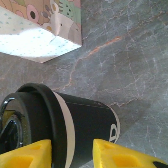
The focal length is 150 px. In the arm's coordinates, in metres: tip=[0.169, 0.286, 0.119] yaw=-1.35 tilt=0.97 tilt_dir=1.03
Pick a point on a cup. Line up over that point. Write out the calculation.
Cup: at (73, 125)
Where the gripper would land: (71, 145)
Gap right in the picture ≈ -0.008 m
Gap up in the picture ≈ 0.012 m
Picture right, in the arm's axes = (cos(yaw), sin(yaw)) = (cos(-1.35), sin(-1.35)) = (0.219, -0.976)
Picture up, in the arm's axes = (-sin(yaw), cos(yaw)) = (0.976, 0.219)
Move = gap right · picture right + gap up · picture up = -0.008 · (0.219, -0.976) + 0.012 · (0.976, 0.219) = (0.010, 0.010) m
Target = tip + move = (0.169, 0.286) + (0.010, 0.010) = (0.179, 0.296) m
Length of the move = √(0.010² + 0.010²) = 0.014 m
Already lined up (within 0.02 m)? 0.014 < 0.02, so yes
